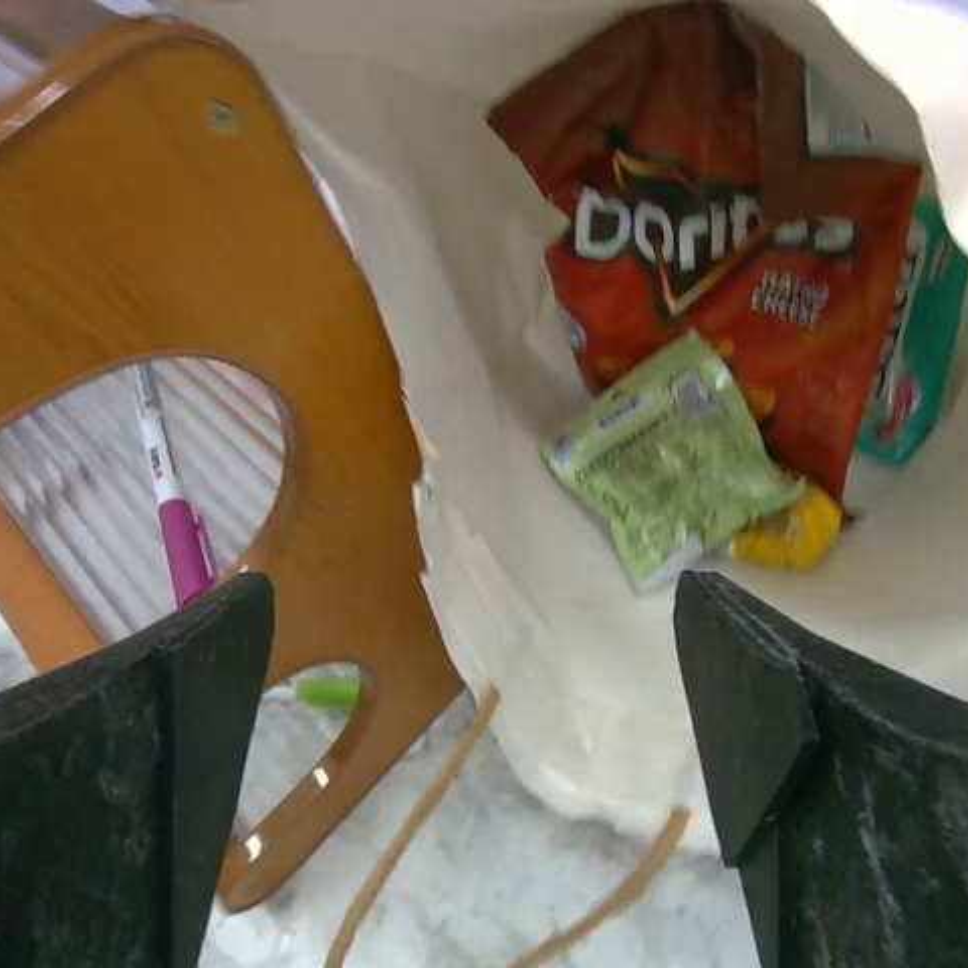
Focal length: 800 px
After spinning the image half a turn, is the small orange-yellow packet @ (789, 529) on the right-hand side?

No.

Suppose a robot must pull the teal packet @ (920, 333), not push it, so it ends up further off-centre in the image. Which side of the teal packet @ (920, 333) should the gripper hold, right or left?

Right.

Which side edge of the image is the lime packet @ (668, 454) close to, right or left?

Right.

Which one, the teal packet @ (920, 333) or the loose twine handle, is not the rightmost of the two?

The loose twine handle.

